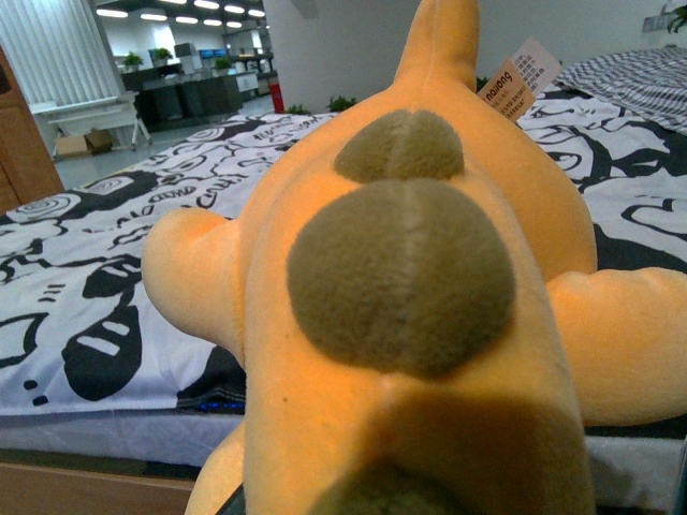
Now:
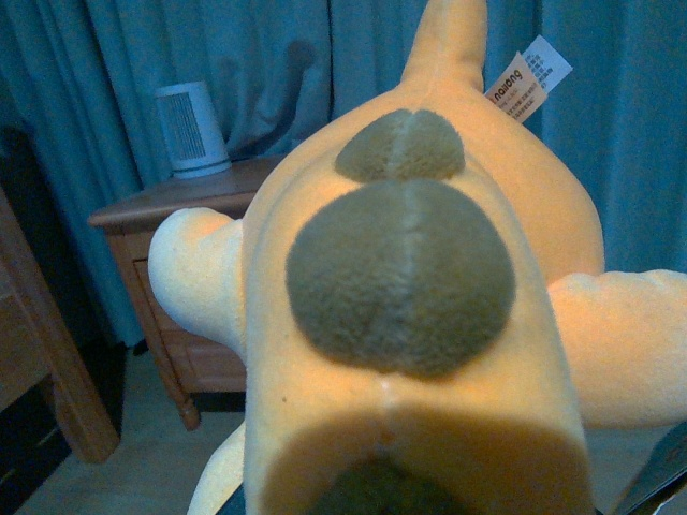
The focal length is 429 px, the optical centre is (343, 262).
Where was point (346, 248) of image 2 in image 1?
moved
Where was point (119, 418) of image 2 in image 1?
hidden
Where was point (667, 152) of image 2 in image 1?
out of view
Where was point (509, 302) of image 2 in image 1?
on the gripper
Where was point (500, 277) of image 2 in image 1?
on the gripper
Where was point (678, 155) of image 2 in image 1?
out of view
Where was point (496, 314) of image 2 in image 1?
on the gripper
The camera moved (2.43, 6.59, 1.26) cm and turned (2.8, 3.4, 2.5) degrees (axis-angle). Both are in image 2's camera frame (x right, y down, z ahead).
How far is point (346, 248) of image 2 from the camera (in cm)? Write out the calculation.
In image 1: it moved, so can't triangulate
Depth ≈ 6.1 cm
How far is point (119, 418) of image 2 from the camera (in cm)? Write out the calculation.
In image 1: hidden, so can't triangulate
Depth ≈ 99.0 cm
